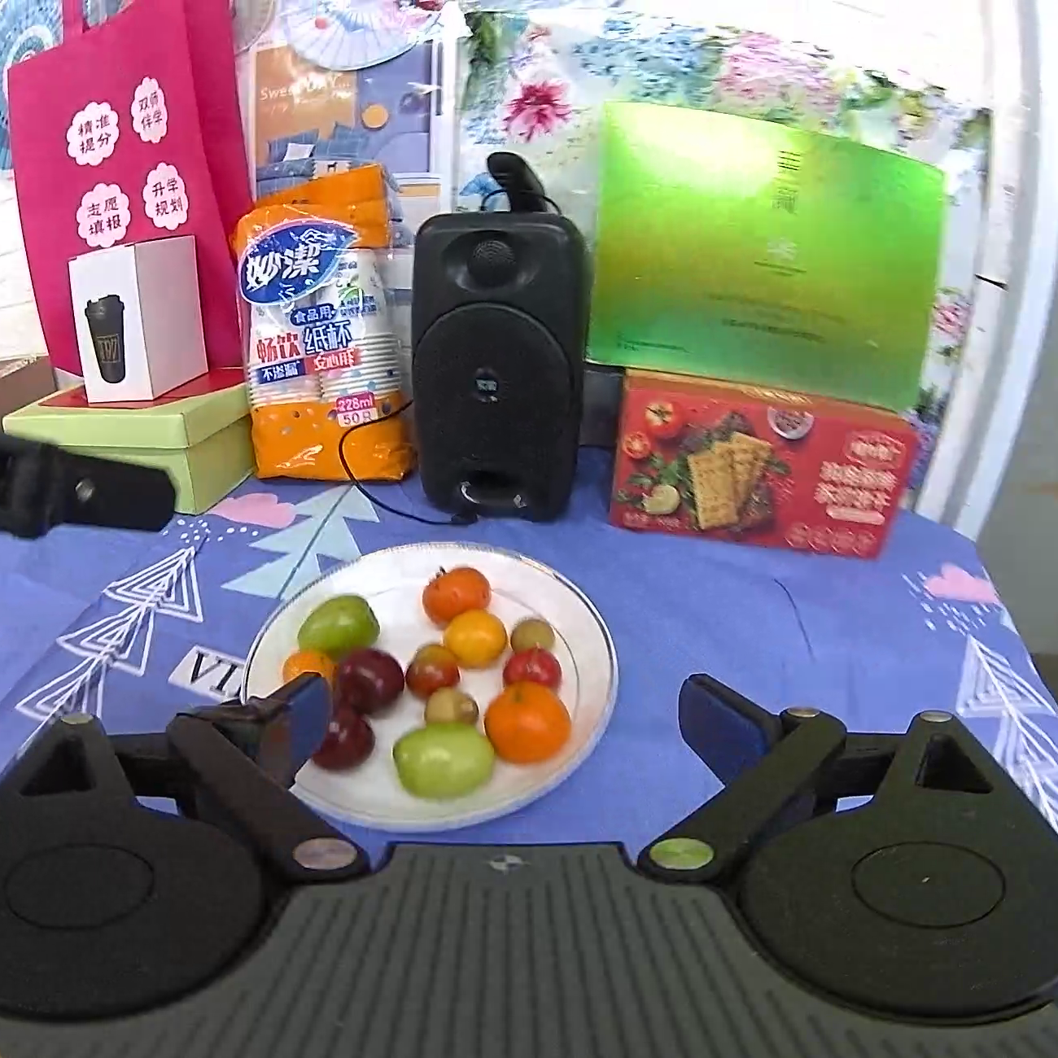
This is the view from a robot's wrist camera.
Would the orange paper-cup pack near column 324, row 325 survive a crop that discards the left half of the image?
No.

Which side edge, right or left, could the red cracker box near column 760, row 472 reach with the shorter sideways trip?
Right.

